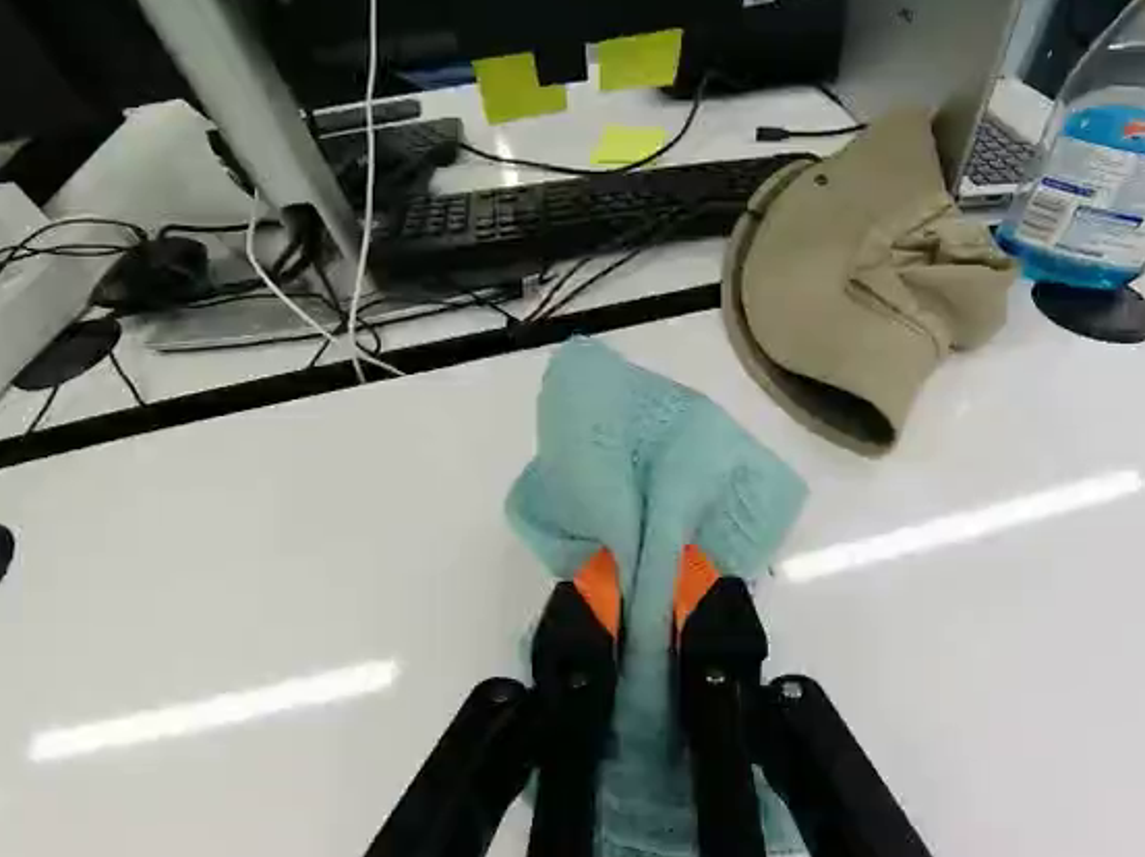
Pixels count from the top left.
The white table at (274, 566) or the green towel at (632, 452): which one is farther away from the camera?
The white table lies farther out.
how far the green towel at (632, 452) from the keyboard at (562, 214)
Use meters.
~0.355 metres
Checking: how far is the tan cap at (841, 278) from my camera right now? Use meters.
It's roughly 0.378 metres from the lens.
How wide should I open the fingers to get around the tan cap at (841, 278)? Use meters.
About 0.214 metres, judging by the image.
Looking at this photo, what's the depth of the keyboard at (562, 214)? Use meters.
The keyboard at (562, 214) sits about 0.429 metres away.
